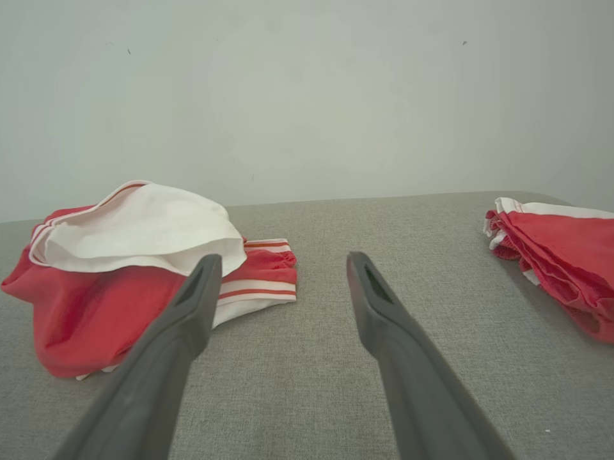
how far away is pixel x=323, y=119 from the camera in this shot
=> That's 598 millimeters.
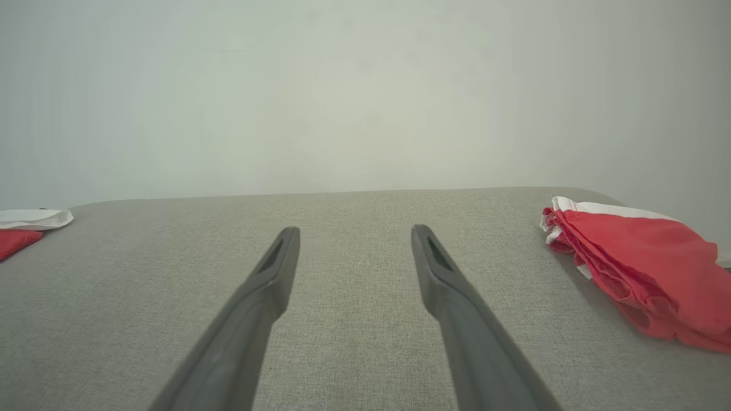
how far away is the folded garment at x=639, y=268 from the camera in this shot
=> That's 201 millimeters.
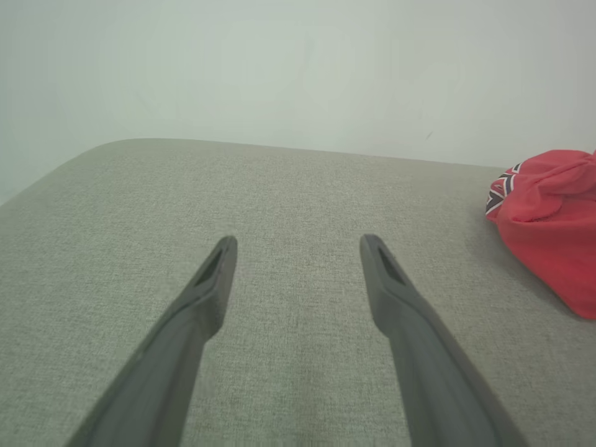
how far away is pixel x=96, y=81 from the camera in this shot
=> That's 586 millimeters.
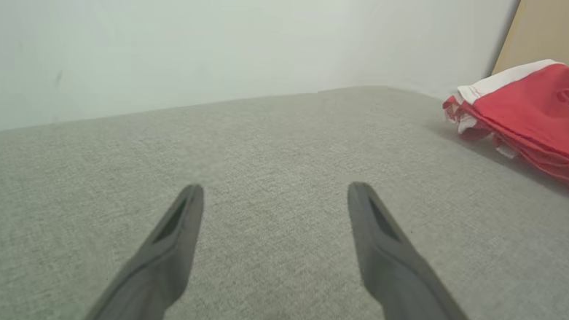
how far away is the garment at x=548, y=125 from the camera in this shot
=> That's 350 millimeters.
